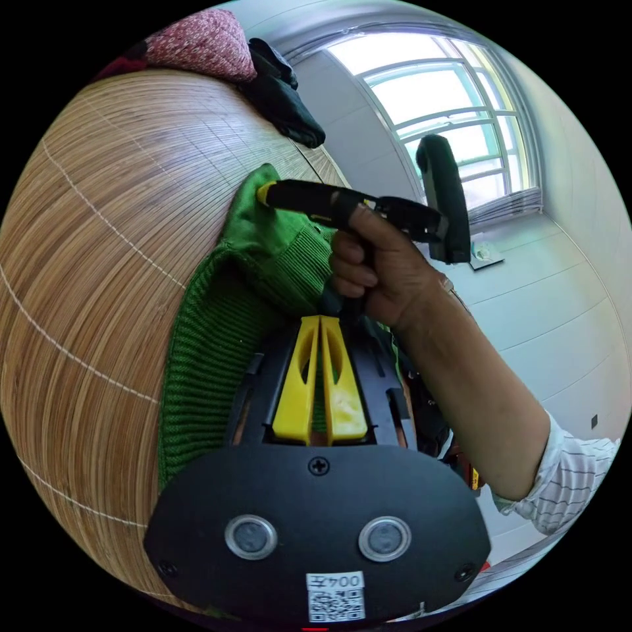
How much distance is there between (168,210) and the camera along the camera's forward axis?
0.13 m

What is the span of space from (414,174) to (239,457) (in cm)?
298.0

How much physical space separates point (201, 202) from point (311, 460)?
0.877 feet

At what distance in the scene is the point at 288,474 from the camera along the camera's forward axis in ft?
0.14

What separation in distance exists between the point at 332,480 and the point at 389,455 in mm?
19

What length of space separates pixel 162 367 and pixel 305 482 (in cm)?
13.6

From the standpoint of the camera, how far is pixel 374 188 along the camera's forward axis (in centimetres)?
207.9

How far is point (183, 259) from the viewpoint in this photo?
0.14 metres

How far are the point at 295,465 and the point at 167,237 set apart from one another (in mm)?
205

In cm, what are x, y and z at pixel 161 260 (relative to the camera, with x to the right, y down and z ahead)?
(-14.2, -5.6, 12.4)

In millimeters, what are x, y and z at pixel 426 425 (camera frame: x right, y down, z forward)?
(550, 525, 769)

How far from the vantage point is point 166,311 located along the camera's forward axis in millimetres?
123

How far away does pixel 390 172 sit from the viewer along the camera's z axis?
1.86 metres

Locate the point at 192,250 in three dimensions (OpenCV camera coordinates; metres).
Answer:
(-0.130, -0.074, 0.154)

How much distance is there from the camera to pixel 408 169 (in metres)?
1.77

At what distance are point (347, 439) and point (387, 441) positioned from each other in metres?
0.01

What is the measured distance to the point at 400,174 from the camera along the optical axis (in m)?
1.85

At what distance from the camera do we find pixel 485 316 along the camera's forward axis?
5.581ft
